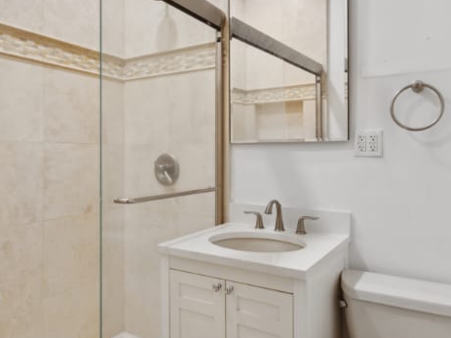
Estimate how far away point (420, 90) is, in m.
1.403
